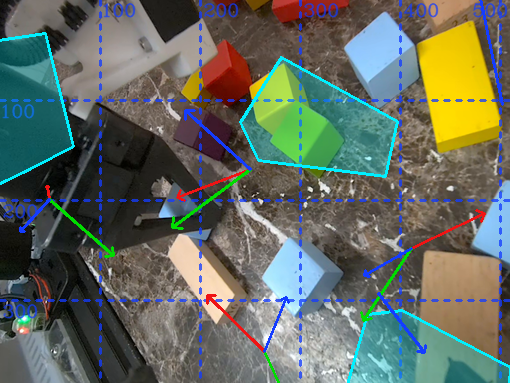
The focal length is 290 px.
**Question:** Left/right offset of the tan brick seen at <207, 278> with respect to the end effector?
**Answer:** Left 6.9 cm

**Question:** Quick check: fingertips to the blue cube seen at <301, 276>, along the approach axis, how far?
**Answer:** About 6.7 cm

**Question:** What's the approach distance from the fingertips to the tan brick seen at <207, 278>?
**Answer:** About 10.9 cm

